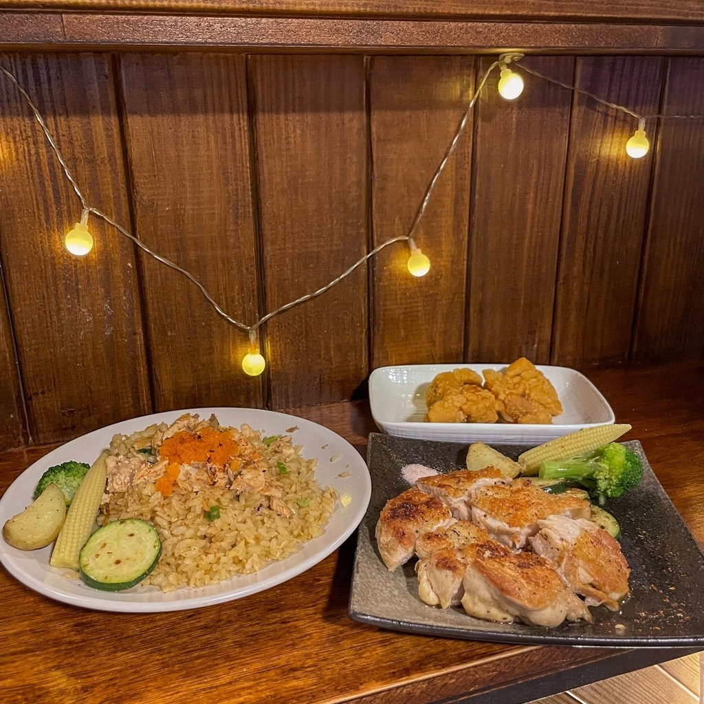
Question: What is the depth value of the baby corn seen at column 80, row 517 in centimeters? Use a full sentence.
Answer: From the look of it, the baby corn seen at column 80, row 517 is 70.4 cm from the camera.

Question: How far back from the lens is the grilled zucchini slice seen at column 119, row 555 in centimeters? Use a full sentence.
Answer: The photo places the grilled zucchini slice seen at column 119, row 555 at a depth of 66.7 cm.

Question: Could you tell me how far apart the baby corn seen at column 80, row 517 and the roasted potato wedge seen at column 490, row 460 really are in centimeters? Use a full sentence.
Answer: The distance of the baby corn seen at column 80, row 517 from the roasted potato wedge seen at column 490, row 460 is about 29.4 cm.

